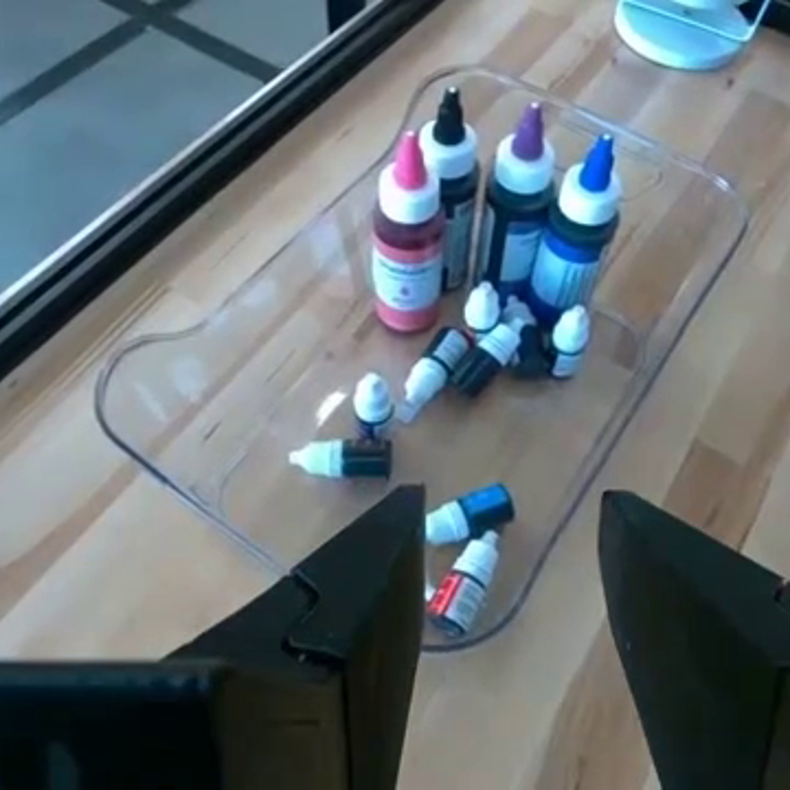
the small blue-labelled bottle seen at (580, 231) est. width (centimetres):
3.0
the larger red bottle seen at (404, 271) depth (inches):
13.7
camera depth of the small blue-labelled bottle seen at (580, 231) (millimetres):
336
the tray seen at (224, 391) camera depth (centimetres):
37.0
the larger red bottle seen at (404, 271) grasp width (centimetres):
3.2
